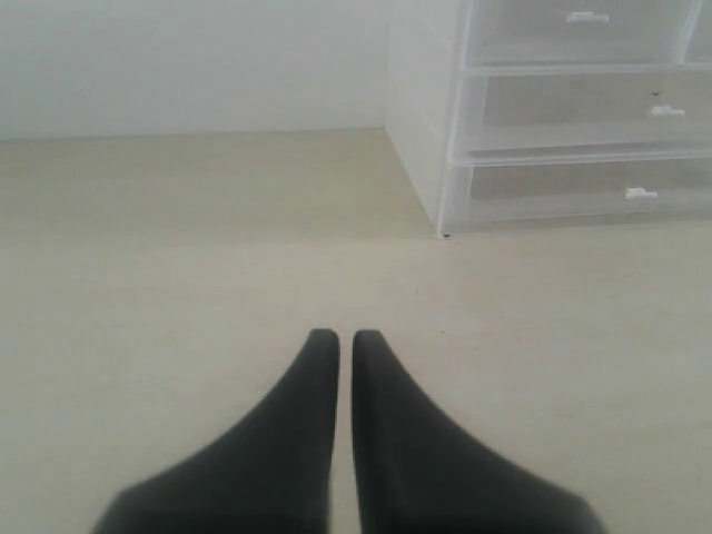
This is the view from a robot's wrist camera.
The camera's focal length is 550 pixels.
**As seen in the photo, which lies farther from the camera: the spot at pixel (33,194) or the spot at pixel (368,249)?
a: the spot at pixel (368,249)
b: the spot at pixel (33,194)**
b

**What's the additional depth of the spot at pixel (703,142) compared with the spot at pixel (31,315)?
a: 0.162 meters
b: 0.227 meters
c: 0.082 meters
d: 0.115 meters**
c

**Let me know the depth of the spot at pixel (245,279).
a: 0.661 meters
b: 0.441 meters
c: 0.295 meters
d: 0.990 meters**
b

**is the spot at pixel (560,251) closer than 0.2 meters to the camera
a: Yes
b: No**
b

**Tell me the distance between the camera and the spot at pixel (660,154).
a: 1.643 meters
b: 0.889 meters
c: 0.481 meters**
c

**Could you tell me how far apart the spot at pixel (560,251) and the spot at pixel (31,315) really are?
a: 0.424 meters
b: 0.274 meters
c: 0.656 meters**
a

